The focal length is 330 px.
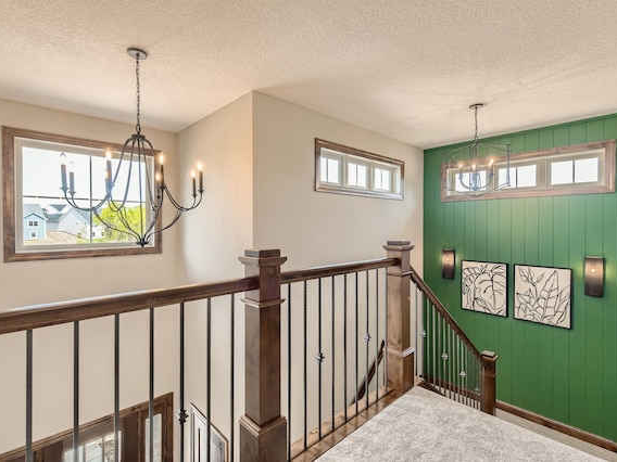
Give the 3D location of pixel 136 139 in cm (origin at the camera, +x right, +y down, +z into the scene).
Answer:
(-126, -67, 235)

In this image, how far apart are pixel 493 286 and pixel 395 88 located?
3.09 m

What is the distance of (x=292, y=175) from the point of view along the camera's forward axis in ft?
10.8

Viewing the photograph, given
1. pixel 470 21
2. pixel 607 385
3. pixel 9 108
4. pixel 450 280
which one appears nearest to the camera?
pixel 470 21

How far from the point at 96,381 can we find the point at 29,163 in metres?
2.39

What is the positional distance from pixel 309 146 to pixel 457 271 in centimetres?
303

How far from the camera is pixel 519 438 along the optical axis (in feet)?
6.08

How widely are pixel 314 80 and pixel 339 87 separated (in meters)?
0.26

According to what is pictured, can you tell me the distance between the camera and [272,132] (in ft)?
10.2

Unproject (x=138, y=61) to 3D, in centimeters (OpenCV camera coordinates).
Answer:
(-126, -125, 237)

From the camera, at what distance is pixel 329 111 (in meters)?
3.51

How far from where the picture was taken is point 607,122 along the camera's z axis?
12.1ft

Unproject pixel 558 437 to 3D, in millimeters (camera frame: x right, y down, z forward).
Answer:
(2935, 2429, 3880)

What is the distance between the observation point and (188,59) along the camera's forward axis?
2.37 metres

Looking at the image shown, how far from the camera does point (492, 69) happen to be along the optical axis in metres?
2.60

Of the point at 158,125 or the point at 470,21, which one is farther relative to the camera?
the point at 158,125

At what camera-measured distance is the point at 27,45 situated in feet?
6.99

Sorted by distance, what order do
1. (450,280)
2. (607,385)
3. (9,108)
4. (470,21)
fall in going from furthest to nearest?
1. (450,280)
2. (607,385)
3. (9,108)
4. (470,21)

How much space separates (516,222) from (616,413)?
91.4 inches

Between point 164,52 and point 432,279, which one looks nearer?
point 164,52

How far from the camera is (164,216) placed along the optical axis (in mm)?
4045

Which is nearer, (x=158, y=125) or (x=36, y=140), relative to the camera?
(x=36, y=140)

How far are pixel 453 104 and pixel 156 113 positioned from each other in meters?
3.10
